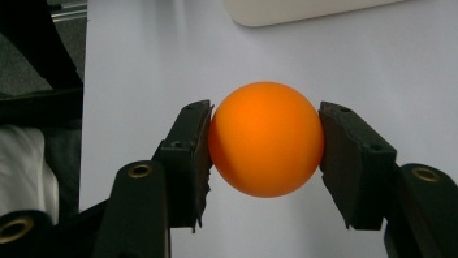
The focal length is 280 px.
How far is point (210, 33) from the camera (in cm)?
30.0
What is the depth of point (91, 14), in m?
0.319
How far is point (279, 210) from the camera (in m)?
0.224
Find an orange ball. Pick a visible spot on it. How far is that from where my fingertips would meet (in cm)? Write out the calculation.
Where the fingertips would meet: pixel (258, 118), depth ≈ 11.2 cm
Orange ball: pixel (266, 129), depth ≈ 8.4 cm
Ahead = object depth - fingertip depth = 8.4 - 11.2 = -2.8 cm
Right of the fingertips ≈ 0.0 cm
Down from the fingertips ≈ 0.2 cm
Total distance = √(ahead² + right² + down²) = √((-2.8)² + 0.0² + 0.2²) = 2.8 cm
